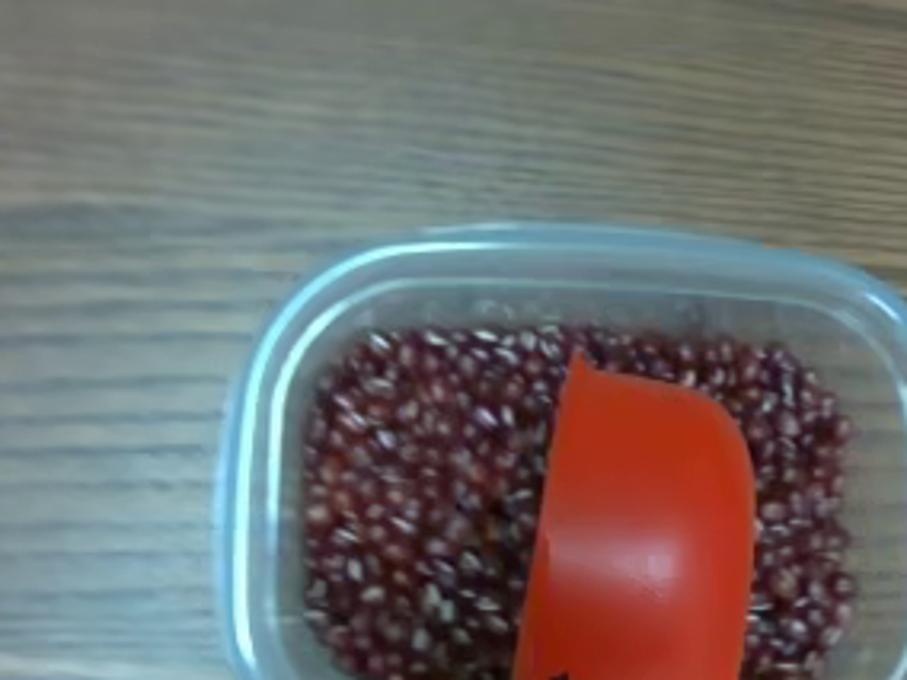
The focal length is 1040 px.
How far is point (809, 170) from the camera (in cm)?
31.2
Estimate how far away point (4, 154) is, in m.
0.274
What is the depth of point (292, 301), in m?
0.207
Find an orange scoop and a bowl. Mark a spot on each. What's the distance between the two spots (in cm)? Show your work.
Orange scoop: at (640, 569), depth ~ 13.2 cm
Bowl: at (490, 272), depth ~ 22.4 cm
Gap across the image ~ 5.6 cm
Depth gap = 22.4 - 13.2 = 9.2 cm
Straight-line distance = sqrt(gap across the image**2 + depth gap**2) = sqrt(5.6**2 + 9.2**2) = 10.8 cm
